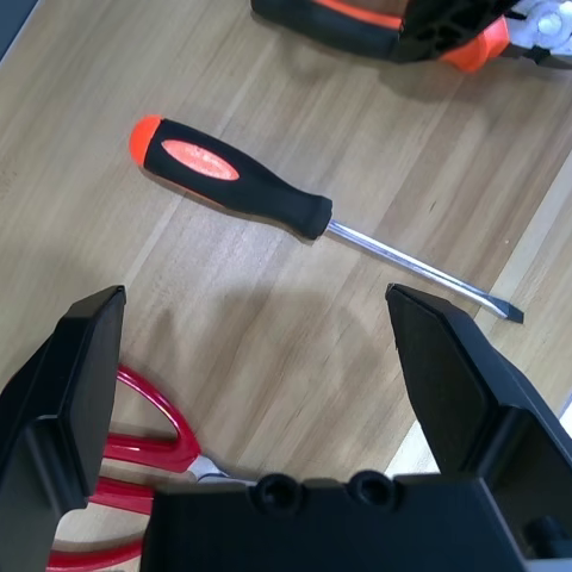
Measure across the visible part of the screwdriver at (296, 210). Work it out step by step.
Physical span ≈ 18.5 cm
Edge pixels: (133, 131), (523, 321)
Span in the image = √((523 − 133)² + (321 − 131)²) = 434 px
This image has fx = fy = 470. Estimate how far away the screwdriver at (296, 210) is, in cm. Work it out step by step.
Depth = focal length × physical span ÷ span in the image = 470 × 18.5 ÷ 434 = 20.0 cm
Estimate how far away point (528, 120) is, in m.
0.20
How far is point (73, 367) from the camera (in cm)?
8.8
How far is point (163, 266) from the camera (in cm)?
21.2
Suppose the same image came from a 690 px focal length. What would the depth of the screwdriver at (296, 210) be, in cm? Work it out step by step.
Depth = focal length × physical span ÷ span in the image = 690 × 18.5 ÷ 434 = 29.4 cm
